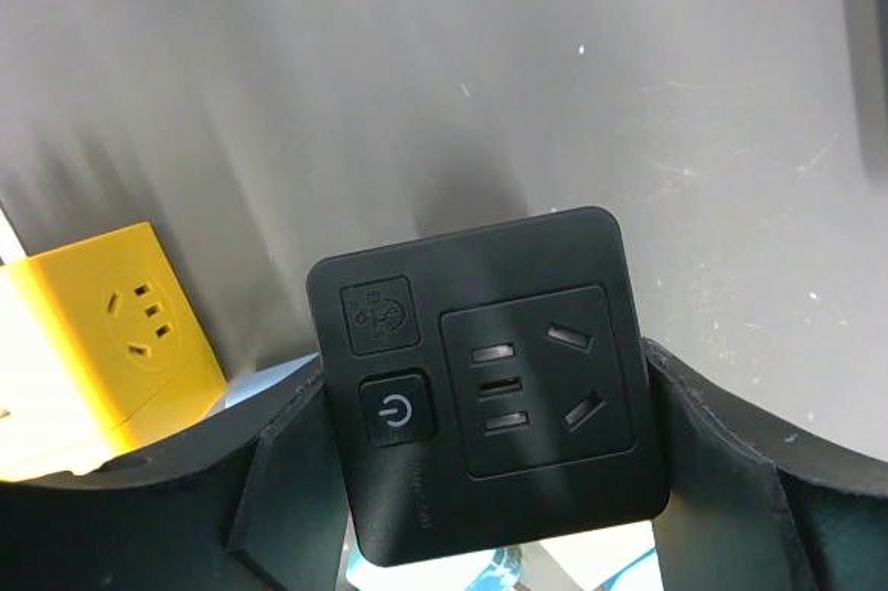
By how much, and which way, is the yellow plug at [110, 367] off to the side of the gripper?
3.7 inches to the left
